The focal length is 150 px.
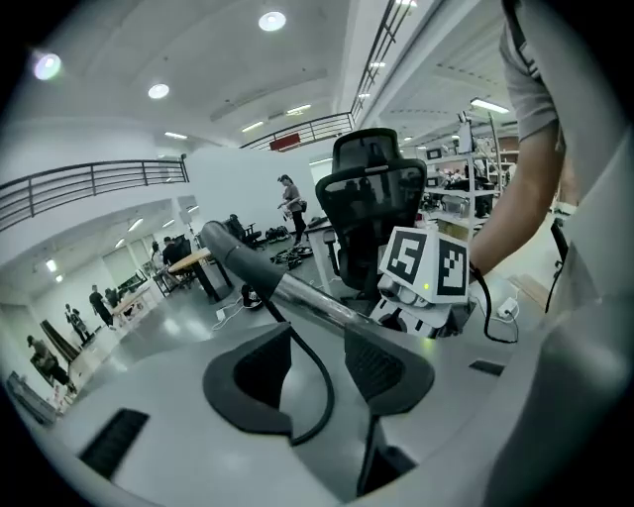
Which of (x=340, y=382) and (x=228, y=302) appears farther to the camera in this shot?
(x=228, y=302)

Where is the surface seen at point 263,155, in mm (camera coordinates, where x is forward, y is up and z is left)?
(3796, 2768, 1565)

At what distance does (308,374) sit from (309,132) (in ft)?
21.907

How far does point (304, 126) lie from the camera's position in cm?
500.8

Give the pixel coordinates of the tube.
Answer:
(308, 296)

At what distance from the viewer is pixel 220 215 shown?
4.312 m

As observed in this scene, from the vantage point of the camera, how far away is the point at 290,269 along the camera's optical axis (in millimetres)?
2411

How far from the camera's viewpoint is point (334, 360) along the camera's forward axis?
2.933 ft

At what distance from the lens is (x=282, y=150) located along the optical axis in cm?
516.9

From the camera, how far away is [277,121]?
6.605 metres

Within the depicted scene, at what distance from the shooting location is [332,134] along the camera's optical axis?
16.472 feet

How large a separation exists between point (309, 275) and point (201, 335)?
1614 mm

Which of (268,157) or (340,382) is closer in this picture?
(340,382)

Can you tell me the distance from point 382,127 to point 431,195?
71.24 inches

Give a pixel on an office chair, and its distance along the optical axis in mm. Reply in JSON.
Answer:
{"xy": [371, 197], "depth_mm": 629}

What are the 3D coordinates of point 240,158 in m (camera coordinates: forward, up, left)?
(3.778, 2.754, 2.288)

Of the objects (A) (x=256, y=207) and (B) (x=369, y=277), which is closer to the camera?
(B) (x=369, y=277)

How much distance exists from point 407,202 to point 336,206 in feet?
1.134

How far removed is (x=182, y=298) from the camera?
2.528 m
